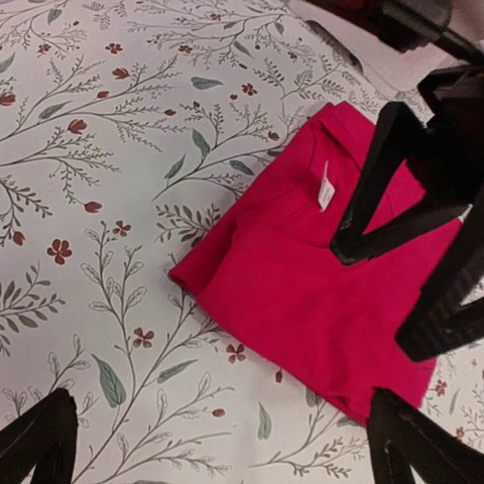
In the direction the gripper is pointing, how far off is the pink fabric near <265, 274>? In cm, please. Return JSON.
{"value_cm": 13.2}
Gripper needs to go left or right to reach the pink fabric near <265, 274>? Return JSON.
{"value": "right"}
